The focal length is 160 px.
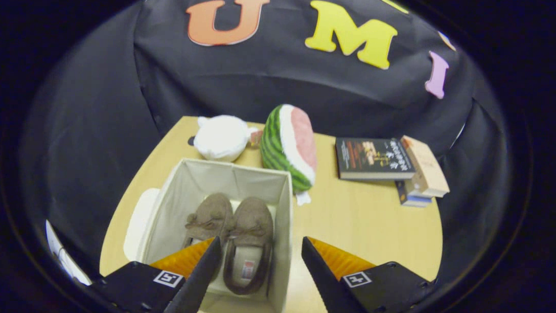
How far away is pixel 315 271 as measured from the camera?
9.2cm

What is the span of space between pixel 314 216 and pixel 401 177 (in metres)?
0.308

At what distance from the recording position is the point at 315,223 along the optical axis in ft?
1.185

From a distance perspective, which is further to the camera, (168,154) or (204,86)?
(204,86)

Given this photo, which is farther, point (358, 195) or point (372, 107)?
point (372, 107)

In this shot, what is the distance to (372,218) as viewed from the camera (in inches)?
14.89

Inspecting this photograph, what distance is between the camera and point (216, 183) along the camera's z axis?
307 mm

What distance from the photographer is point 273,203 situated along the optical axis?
347mm

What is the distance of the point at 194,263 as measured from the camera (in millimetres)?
80

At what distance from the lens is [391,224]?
0.359 meters

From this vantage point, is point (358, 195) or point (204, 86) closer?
point (358, 195)

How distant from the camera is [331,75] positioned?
552 mm

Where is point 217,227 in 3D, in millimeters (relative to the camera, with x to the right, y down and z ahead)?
(-113, 152, 269)

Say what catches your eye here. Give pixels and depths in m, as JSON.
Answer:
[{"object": "white lid", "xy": [138, 224], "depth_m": 0.266}, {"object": "white plush", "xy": [219, 137], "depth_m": 0.421}, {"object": "wooden table", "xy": [370, 222], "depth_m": 0.367}, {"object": "watermelon plush", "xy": [288, 148], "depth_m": 0.372}]

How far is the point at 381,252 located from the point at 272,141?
439 millimetres

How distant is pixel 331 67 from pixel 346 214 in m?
0.589

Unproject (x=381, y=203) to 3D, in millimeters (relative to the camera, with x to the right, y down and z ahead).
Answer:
(327, 160, 419)

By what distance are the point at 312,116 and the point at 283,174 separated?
1.668 feet
